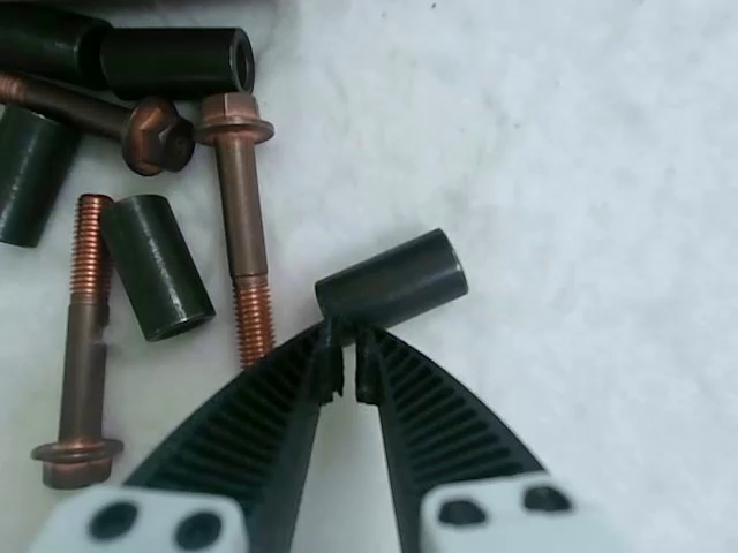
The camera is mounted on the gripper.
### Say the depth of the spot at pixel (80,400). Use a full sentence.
The range from the camera to the spot at pixel (80,400) is 127 millimetres.

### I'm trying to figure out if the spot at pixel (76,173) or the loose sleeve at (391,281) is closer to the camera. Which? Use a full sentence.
Of the spot at pixel (76,173) and the loose sleeve at (391,281), the shallower in depth is the loose sleeve at (391,281).

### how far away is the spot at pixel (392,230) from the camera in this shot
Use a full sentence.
The range from the camera to the spot at pixel (392,230) is 134 millimetres.

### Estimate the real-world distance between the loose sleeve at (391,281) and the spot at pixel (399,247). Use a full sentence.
Going straight from the loose sleeve at (391,281) to the spot at pixel (399,247) covers 10 millimetres.

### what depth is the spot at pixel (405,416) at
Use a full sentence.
The camera is separated from the spot at pixel (405,416) by 99 millimetres.

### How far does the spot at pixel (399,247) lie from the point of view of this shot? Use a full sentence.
From the look of it, the spot at pixel (399,247) is 126 millimetres from the camera.

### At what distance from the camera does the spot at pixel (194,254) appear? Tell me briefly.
The spot at pixel (194,254) sits 138 millimetres from the camera.

